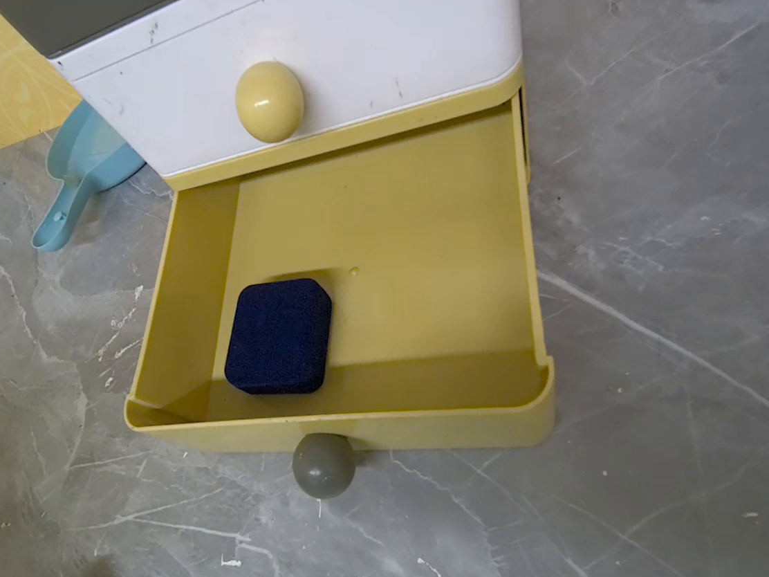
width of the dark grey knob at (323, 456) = 27 mm.
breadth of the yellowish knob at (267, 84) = 27 mm.
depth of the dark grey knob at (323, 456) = 201 mm.
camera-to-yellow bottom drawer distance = 276 mm.
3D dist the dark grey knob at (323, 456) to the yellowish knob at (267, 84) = 142 mm.
